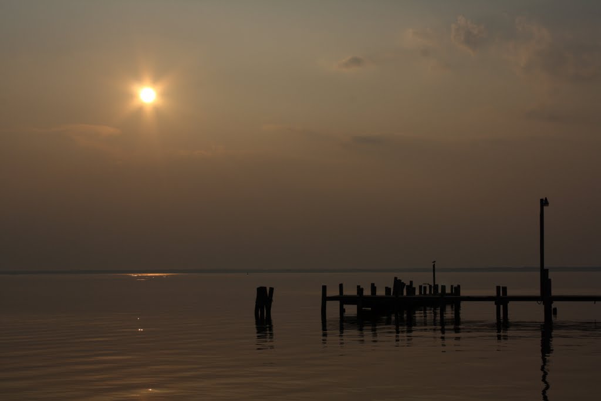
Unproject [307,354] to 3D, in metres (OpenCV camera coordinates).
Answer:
(0.32, 6.73, 36.06)

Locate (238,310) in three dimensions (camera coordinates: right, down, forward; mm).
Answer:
(-5838, 10349, 77938)

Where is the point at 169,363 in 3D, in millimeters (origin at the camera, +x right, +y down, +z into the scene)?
(-5253, 6564, 33250)

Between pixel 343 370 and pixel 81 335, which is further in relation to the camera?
pixel 81 335

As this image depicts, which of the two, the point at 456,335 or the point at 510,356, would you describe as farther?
the point at 456,335

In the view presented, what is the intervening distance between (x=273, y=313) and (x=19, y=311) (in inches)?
1000

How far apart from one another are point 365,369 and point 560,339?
16499mm

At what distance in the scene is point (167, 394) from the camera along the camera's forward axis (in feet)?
81.9

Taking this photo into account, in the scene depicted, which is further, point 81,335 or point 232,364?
point 81,335

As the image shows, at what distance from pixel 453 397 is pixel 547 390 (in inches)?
139

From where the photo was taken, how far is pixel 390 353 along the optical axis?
3609 centimetres

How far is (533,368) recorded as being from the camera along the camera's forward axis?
30828mm

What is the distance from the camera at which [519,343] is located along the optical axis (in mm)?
40344

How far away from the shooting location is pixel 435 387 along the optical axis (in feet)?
86.0

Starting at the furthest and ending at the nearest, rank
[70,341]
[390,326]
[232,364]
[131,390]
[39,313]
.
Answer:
[39,313]
[390,326]
[70,341]
[232,364]
[131,390]

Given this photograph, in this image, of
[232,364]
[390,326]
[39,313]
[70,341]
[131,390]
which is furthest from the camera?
[39,313]

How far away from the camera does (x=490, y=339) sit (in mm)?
42562

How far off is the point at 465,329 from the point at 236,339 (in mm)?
14309

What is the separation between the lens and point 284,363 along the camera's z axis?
32.8 m

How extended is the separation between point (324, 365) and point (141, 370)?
6975 mm

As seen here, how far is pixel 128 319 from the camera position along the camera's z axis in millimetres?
66062

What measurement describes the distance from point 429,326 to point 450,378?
2495 centimetres

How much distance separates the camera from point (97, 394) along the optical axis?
25.2m
